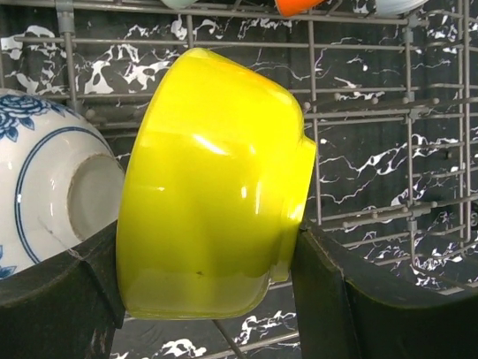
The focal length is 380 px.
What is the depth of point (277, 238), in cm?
12.4
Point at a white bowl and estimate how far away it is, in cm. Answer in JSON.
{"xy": [14, 175], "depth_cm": 16.1}
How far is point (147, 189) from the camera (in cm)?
11.0
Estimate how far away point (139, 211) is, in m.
0.111
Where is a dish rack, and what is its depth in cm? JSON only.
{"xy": [428, 232], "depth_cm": 45.0}
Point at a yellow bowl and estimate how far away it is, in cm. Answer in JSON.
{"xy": [222, 159], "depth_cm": 11.3}
